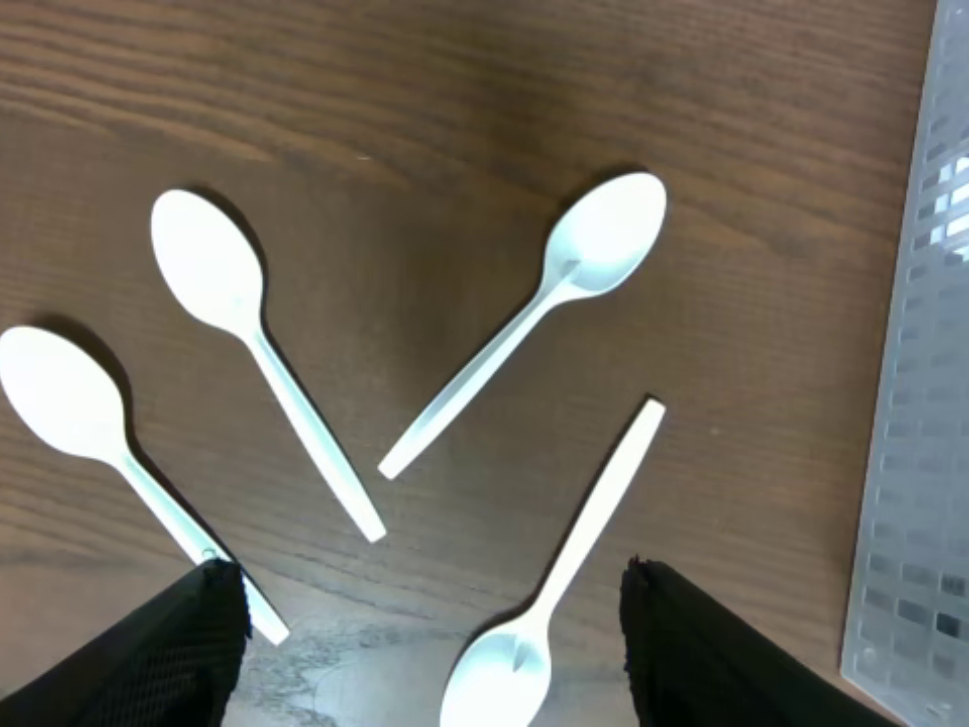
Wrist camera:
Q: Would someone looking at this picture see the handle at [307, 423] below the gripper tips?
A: nope
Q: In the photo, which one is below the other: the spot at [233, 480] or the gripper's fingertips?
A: the gripper's fingertips
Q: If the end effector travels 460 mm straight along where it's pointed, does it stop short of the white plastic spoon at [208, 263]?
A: nope
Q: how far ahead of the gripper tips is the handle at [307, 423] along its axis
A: 167 mm
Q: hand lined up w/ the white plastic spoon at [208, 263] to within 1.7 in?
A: nope
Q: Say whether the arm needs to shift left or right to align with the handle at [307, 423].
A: left
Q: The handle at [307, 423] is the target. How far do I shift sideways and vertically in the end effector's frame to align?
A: left 50 mm, down 72 mm
